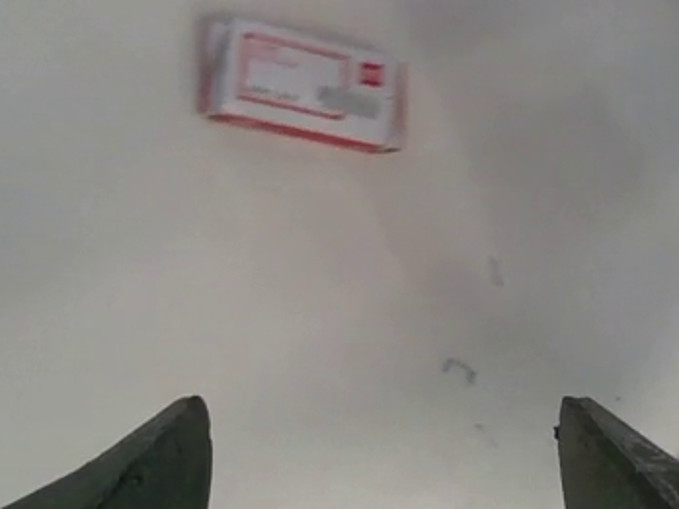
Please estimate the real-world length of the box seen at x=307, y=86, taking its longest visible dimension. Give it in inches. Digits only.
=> 3.2
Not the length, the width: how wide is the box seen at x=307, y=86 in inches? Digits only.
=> 1.6
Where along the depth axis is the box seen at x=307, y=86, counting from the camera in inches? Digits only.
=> 12.8
